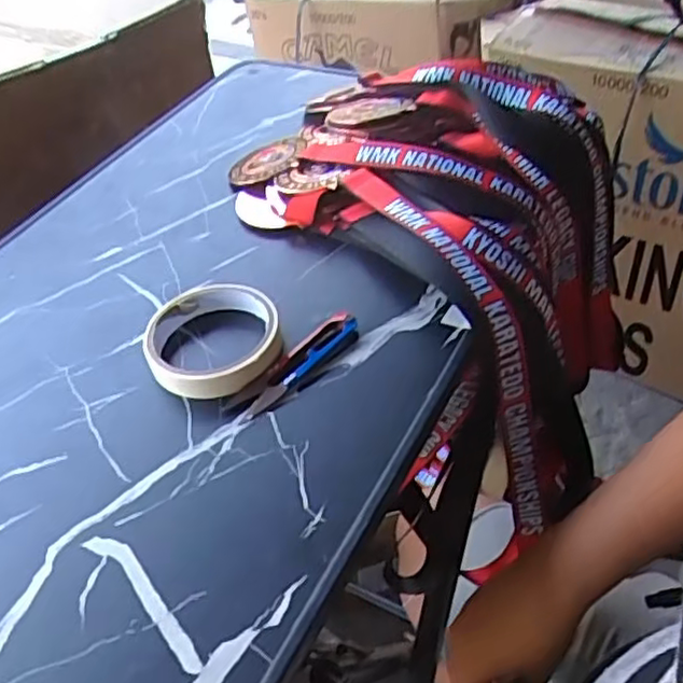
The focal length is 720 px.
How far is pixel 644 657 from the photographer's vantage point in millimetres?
383

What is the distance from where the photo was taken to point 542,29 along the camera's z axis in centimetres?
110.0

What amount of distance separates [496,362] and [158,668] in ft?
0.894

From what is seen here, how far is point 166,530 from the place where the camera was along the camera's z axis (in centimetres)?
38.8

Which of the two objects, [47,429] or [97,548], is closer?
[97,548]

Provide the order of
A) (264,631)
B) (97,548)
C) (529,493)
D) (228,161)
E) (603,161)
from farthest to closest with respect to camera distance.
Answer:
1. (228,161)
2. (603,161)
3. (529,493)
4. (97,548)
5. (264,631)

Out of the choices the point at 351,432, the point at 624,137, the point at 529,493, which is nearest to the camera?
the point at 351,432

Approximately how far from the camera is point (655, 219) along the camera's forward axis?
111.5 centimetres

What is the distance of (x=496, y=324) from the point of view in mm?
470

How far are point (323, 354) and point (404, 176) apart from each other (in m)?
0.163

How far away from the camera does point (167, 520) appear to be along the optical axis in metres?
0.393

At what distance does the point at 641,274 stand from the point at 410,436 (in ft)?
2.993

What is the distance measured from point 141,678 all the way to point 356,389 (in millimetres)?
199

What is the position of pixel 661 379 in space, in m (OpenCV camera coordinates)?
(0.568, 0.068, 1.281)

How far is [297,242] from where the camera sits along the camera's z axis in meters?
0.557

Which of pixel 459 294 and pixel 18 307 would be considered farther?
pixel 18 307

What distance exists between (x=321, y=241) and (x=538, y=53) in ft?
2.296

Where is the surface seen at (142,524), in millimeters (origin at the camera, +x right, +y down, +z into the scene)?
(-108, 99, 392)

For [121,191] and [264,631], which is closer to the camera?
[264,631]

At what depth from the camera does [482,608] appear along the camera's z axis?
0.475 meters

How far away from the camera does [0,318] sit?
1.728 ft

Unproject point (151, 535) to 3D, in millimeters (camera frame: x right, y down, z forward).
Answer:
(-102, 104, 386)

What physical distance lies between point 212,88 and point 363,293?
343mm
